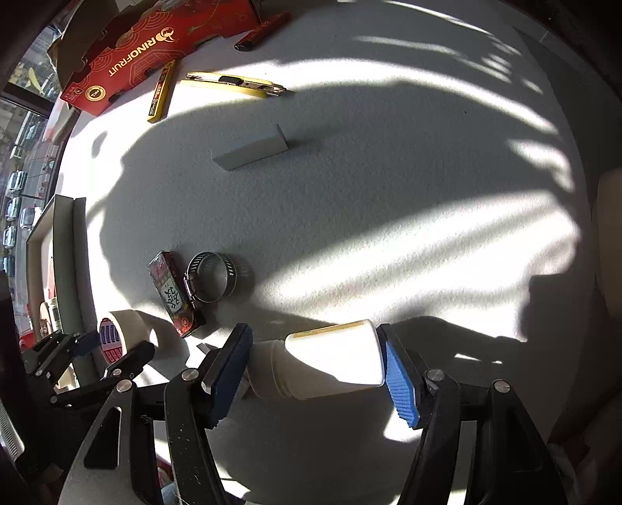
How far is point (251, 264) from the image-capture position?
0.160 meters

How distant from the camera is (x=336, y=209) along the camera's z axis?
0.153 meters

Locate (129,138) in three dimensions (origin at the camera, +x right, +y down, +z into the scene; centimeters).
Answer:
(-20.6, -14.2, 18.1)

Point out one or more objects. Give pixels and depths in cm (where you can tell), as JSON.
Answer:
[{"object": "red lighter", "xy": [262, 33]}, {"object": "white pill bottle", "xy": [334, 359], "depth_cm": 9.6}, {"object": "red carton", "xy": [155, 51]}, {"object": "yellow utility knife", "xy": [233, 83]}, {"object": "yellow blade case", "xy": [159, 93], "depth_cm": 16.9}, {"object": "white eraser block", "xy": [250, 149], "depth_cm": 15.2}]

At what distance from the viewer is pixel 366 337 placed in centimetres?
9.8

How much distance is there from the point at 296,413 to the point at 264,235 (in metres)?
0.134

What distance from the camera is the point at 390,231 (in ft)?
0.486

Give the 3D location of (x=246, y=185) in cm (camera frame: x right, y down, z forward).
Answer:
(-4.8, -5.7, 16.1)

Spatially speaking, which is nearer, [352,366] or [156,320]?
[352,366]

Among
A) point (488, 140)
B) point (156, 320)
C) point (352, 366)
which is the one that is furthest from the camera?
point (156, 320)

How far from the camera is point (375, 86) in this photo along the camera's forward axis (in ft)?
0.485

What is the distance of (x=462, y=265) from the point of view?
0.141 metres

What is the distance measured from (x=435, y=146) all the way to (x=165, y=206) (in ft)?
0.720

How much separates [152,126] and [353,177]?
0.696 feet

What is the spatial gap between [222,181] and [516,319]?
0.253 meters

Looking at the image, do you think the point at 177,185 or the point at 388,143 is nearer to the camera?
the point at 388,143

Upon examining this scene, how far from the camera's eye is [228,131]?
0.534ft

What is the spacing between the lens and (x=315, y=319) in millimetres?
155
